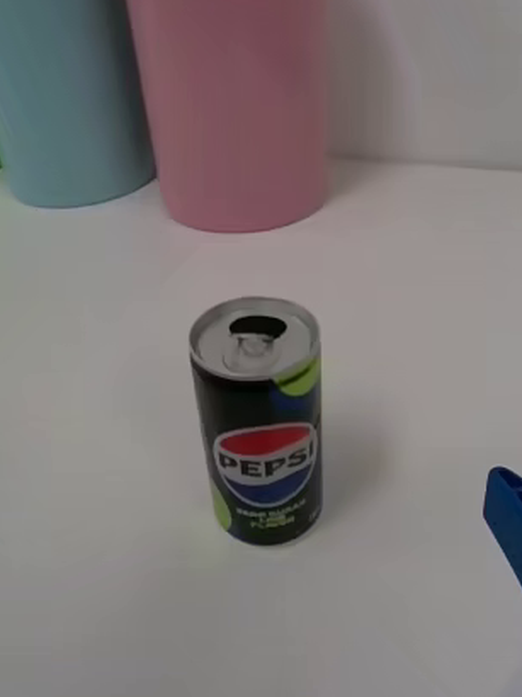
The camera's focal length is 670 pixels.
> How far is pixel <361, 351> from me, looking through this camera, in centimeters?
Roughly 41.6 cm.
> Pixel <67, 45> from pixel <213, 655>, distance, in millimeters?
Roughly 465 mm.
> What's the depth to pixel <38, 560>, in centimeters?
Roughly 30.9 cm.
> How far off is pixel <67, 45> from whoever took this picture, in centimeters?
Roughly 51.9 cm.
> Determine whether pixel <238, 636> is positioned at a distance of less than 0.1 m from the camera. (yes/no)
No.
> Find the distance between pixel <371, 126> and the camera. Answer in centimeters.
Roughly 62.7 cm.
